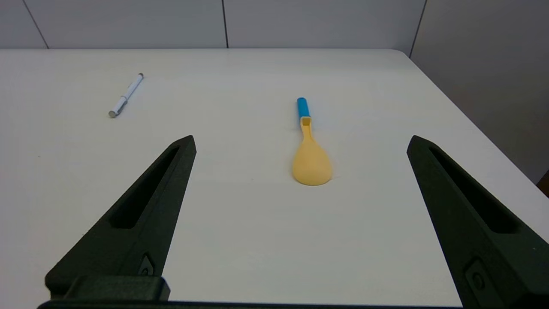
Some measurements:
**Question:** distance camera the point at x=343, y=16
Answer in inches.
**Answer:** 22.4 inches

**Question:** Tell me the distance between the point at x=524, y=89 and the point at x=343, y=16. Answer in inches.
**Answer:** 17.0 inches

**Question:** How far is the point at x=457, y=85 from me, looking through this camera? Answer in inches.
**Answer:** 24.6 inches

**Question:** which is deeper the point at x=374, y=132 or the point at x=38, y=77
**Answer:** the point at x=38, y=77

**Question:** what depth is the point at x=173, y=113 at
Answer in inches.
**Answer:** 16.3 inches

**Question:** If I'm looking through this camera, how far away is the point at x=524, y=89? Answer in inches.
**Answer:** 23.8 inches

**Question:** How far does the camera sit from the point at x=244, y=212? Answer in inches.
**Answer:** 10.4 inches

